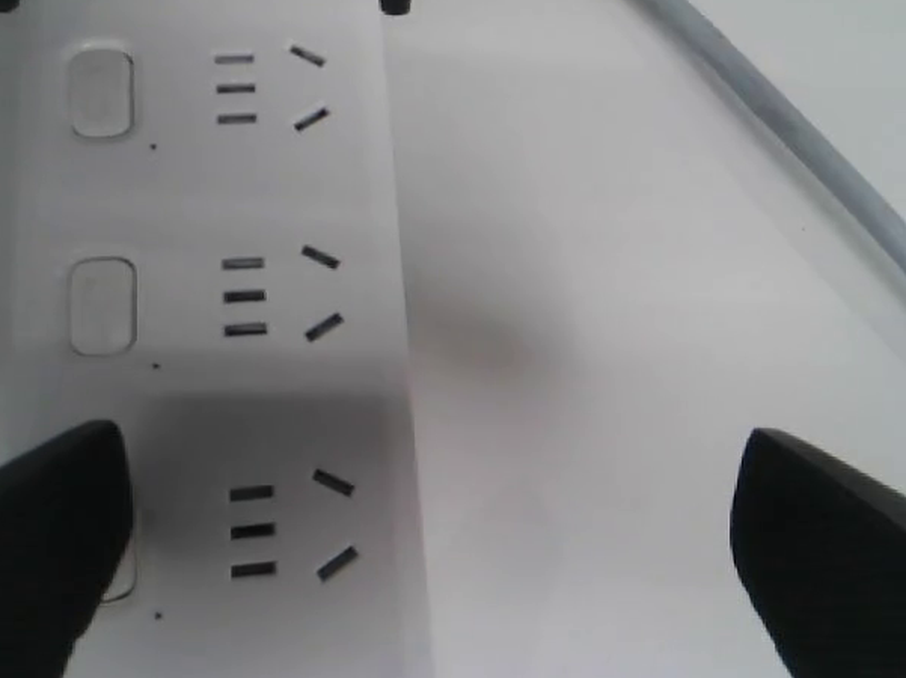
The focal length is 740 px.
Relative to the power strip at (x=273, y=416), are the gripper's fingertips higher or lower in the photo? The gripper's fingertips are lower in the photo.
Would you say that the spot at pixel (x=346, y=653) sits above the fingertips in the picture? No.
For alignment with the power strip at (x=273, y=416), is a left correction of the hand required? yes
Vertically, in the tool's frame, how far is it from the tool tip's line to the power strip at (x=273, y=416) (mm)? 7 millimetres up in the tool frame.
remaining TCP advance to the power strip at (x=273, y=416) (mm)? 22 millimetres along the approach axis.
